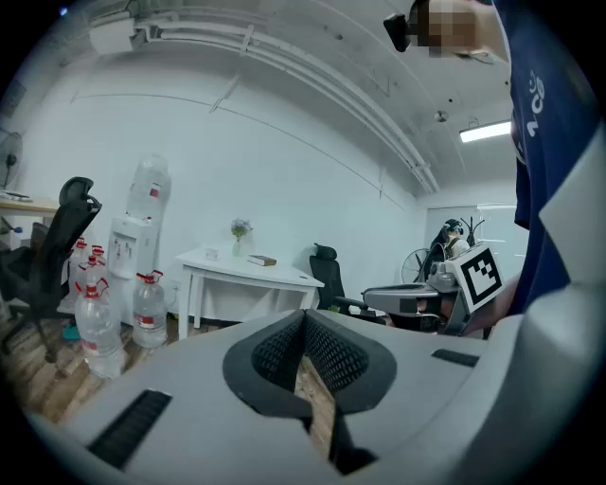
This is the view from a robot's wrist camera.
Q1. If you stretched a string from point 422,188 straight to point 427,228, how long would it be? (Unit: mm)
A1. 997 millimetres

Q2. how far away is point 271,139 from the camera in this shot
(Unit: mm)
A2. 1368 millimetres

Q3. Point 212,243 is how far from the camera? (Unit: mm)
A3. 1194 millimetres

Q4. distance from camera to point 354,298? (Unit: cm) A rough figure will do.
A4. 203 centimetres

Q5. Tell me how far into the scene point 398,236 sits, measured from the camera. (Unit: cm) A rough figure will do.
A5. 249 centimetres

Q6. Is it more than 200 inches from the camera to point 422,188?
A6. no

